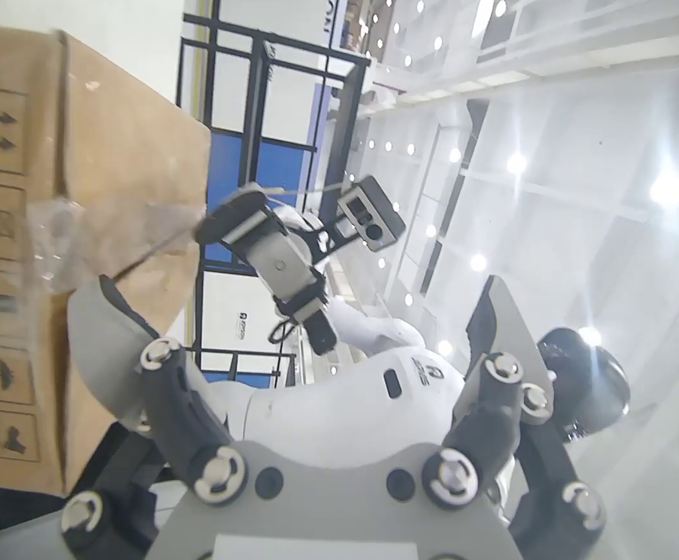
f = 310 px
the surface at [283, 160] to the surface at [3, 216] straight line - 10.4 ft.
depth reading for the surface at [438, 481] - 0.2 ft.
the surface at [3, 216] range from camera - 0.4 ft.
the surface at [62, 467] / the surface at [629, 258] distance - 15.8 ft.
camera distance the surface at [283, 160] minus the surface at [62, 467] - 9.4 ft.
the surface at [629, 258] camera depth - 11.3 ft.
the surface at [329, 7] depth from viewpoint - 8.0 ft.
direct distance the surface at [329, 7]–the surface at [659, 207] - 13.2 ft.
